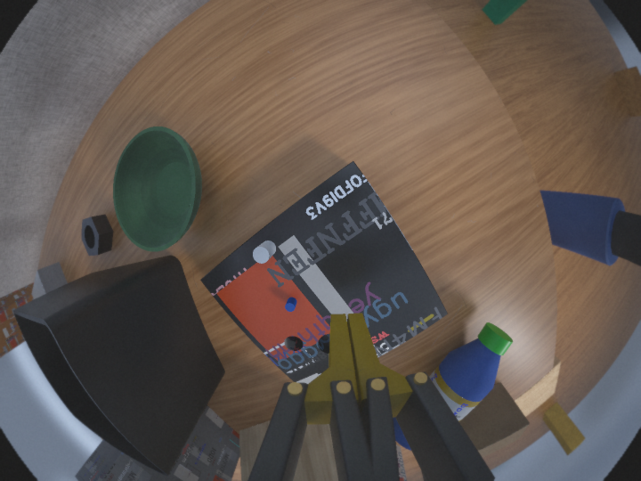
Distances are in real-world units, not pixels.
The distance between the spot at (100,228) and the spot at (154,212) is 83 mm.
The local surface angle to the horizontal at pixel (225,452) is 90 deg.
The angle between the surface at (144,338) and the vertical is 0 deg.
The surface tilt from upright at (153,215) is 44 deg.
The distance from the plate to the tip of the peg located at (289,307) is 8 mm.
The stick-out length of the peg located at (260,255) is 16 mm.
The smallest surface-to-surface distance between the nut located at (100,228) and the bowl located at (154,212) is 63 mm.
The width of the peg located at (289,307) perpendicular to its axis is 6 mm.
